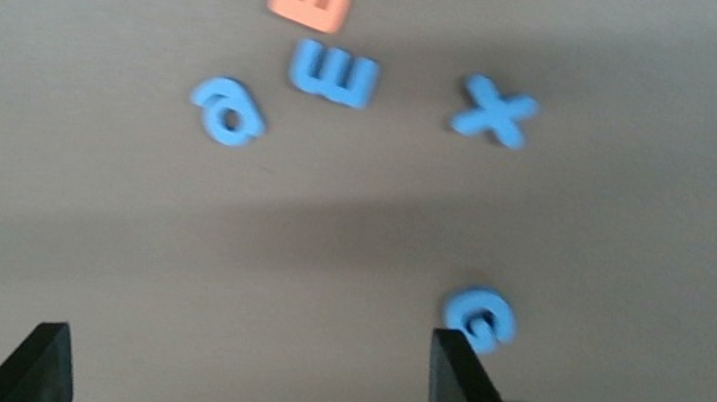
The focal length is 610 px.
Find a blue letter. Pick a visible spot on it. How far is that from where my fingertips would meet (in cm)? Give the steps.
Where the fingertips would meet: pixel (251, 357), depth: about 16.4 cm
Blue letter: pixel (345, 81), depth: about 29.4 cm
Ahead = object depth - fingertip depth = 29.4 - 16.4 = 13.0 cm
Right of the fingertips: about 3.7 cm
Down from the fingertips: about -8.4 cm
Distance = sqrt(ahead^2 + right^2 + down^2) = sqrt(13.0^2 + 3.7^2 + (-8.4)^2) = 15.9 cm
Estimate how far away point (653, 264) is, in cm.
30.6
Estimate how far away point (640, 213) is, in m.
0.302
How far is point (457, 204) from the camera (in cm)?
30.3
